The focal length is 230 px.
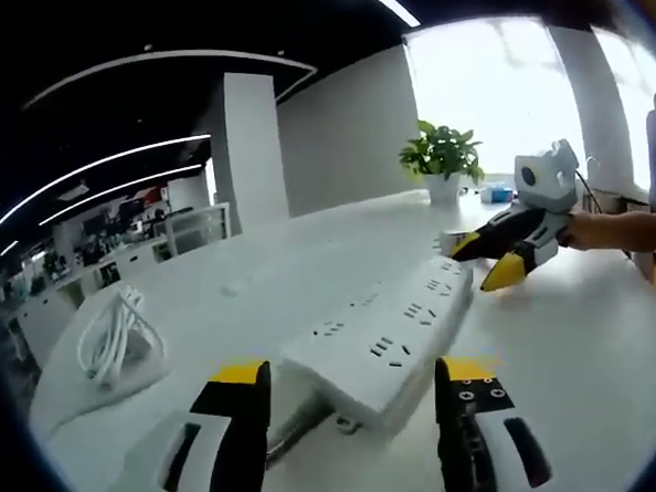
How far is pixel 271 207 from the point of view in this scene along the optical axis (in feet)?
10.228

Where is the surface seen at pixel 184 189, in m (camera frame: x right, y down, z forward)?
(-3.132, -1.237, 4.308)

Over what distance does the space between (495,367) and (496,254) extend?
0.527ft

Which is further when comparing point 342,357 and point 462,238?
point 462,238

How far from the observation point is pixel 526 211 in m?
0.201

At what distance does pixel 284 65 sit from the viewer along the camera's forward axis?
2461 mm

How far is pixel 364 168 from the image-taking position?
270.2cm

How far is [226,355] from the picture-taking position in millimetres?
188

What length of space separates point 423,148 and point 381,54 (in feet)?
7.165

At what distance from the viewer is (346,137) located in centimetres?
274.1

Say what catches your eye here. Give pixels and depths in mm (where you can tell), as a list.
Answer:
- long white power strip (387, 330): 144 mm
- potted plant (441, 158): 806 mm
- coiled white cable (116, 335)
- white desk (580, 363)

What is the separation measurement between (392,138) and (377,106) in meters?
0.453

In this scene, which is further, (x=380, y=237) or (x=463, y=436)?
(x=380, y=237)

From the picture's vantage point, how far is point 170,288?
0.396 metres

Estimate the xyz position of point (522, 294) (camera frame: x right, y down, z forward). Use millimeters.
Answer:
(210, 51, 184)

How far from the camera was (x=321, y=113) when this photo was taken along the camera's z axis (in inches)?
112.94

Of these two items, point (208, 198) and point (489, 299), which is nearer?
point (489, 299)

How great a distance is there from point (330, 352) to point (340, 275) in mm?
203
